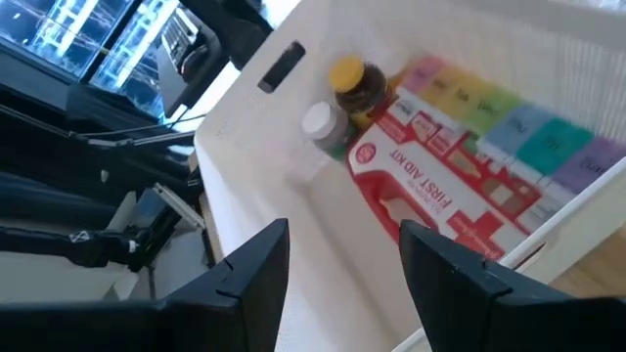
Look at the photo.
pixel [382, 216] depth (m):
0.369
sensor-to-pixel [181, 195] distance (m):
0.777
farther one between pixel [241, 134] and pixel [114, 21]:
pixel [114, 21]
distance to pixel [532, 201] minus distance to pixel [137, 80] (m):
-3.183
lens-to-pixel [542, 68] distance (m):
0.239
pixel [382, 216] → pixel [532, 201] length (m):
0.150
